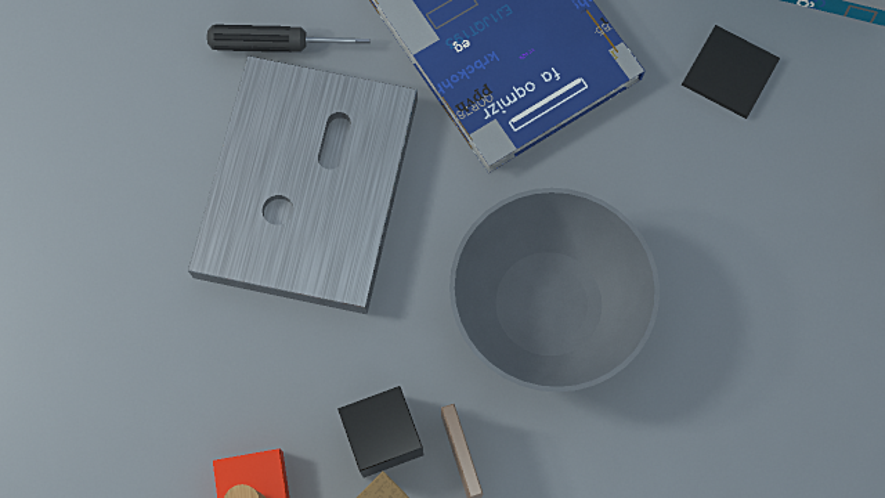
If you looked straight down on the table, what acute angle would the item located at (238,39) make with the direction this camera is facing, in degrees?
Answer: around 89°
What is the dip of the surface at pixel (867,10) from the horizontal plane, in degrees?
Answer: around 74°
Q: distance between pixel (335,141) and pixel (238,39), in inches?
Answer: around 3.7 in
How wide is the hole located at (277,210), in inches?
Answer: around 0.8 in
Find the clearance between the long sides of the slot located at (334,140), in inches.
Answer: around 0.6 in
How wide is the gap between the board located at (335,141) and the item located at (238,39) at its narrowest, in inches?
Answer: around 0.3 in
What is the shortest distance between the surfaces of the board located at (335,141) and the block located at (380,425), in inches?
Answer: around 2.2 in
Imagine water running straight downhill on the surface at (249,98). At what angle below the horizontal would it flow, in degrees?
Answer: around 0°
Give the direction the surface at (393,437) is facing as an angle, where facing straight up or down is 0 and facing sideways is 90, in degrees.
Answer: around 0°
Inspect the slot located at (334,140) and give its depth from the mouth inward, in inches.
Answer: around 0.4 in
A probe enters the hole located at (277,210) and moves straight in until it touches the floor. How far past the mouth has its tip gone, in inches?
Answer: around 0.3 in
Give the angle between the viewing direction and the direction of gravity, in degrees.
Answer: around 16°
